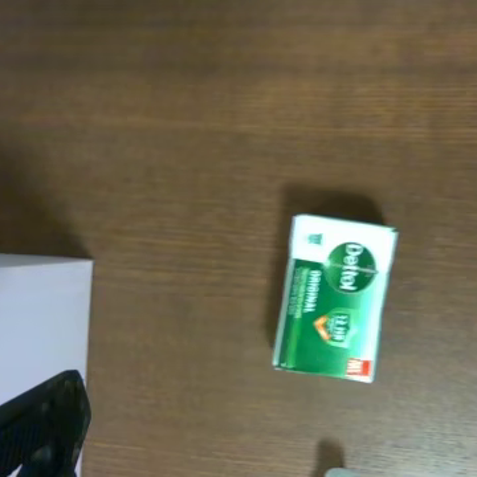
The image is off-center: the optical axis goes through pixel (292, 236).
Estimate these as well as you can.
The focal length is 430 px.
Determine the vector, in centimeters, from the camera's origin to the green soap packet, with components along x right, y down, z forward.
(2.7, 0.7, 23.6)
